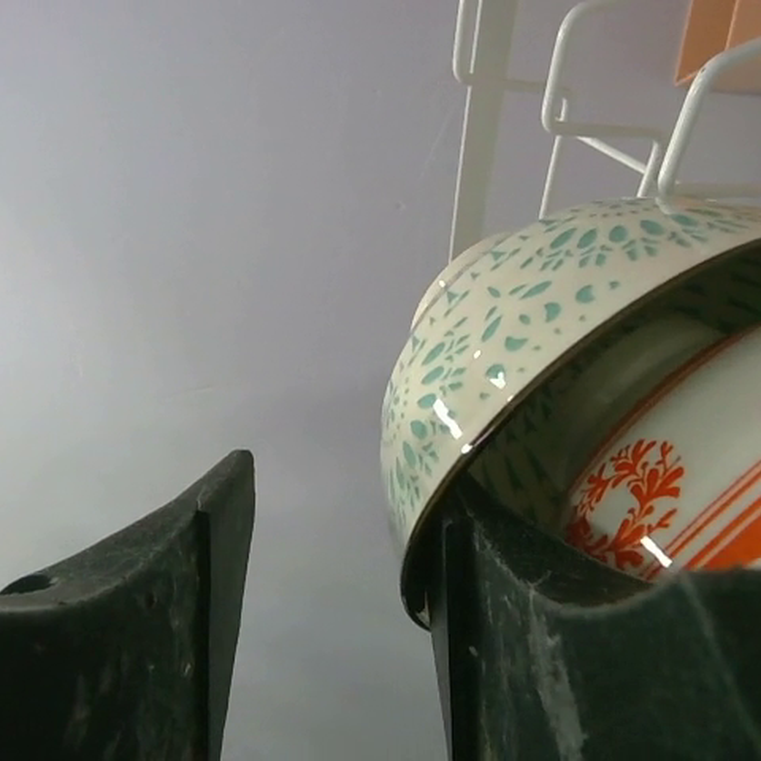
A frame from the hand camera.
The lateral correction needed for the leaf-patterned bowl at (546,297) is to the right.
